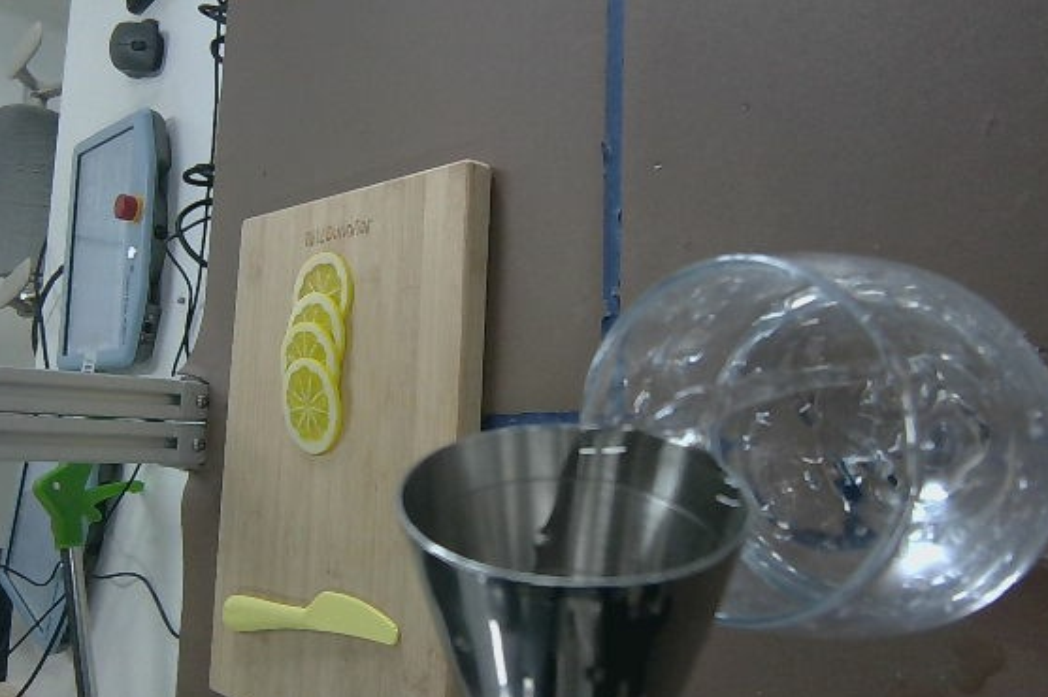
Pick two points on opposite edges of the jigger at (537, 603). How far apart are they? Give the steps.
Physical size ≈ 4.5 cm
Edges: (432, 603), (717, 603)
Size in the image = 717 - 432 = 285 px
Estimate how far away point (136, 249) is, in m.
0.984
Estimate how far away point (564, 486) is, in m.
0.171
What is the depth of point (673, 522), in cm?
16.1
